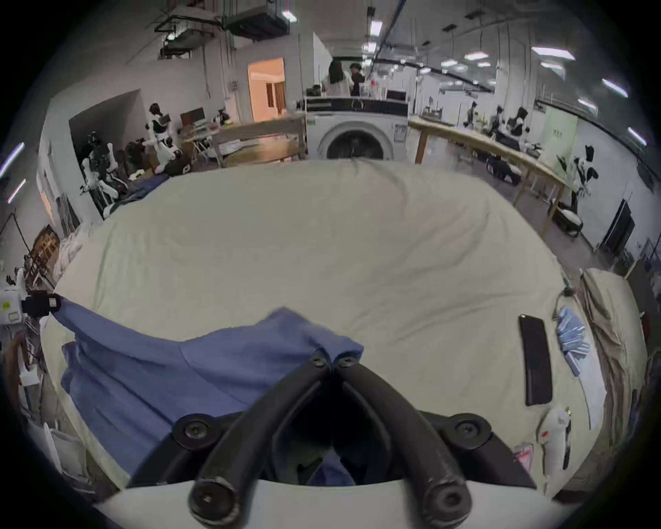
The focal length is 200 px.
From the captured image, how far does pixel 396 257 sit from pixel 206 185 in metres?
0.74

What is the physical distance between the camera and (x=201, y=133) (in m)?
1.08

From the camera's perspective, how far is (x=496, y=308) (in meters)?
0.25

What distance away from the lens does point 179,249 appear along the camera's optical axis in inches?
14.42

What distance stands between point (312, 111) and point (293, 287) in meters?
1.07

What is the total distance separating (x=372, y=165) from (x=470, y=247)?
476 mm

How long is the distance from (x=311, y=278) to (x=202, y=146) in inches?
182.09

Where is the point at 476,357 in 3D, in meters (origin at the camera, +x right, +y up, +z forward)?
(0.203, -0.129, 0.203)

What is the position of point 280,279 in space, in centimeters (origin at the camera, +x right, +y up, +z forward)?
(-8.1, -2.3, 30.6)

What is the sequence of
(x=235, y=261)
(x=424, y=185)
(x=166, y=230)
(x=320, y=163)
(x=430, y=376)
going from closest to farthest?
(x=430, y=376) < (x=235, y=261) < (x=166, y=230) < (x=424, y=185) < (x=320, y=163)

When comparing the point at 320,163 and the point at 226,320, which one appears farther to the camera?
the point at 320,163

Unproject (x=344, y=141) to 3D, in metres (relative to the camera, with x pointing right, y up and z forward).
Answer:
(0.086, 0.732, 1.016)

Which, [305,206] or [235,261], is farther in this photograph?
[305,206]

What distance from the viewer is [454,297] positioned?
27.2cm

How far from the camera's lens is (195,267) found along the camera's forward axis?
0.33 metres

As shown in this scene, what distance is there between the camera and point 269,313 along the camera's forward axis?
263mm

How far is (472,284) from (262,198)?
53.6 centimetres

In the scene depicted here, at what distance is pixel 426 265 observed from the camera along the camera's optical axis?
31.9cm

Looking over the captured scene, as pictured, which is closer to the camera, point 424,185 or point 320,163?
point 424,185

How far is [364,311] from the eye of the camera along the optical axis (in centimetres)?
26.5

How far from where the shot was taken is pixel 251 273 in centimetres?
31.5

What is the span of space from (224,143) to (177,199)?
94.1 centimetres

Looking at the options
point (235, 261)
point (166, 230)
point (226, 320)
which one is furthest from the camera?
point (166, 230)
